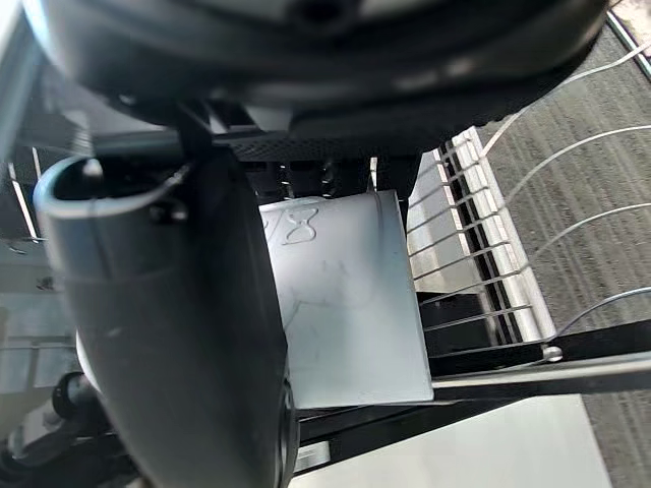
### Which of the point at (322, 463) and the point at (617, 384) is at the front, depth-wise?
The point at (617, 384).

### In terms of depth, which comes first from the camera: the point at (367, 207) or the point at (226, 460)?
The point at (226, 460).

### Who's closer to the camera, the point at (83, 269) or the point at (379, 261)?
The point at (83, 269).

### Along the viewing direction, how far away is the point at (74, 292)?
Approx. 4.4cm.

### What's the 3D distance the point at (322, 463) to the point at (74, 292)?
Approx. 26.3cm.

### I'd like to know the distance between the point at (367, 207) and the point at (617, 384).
Approx. 13.0cm.

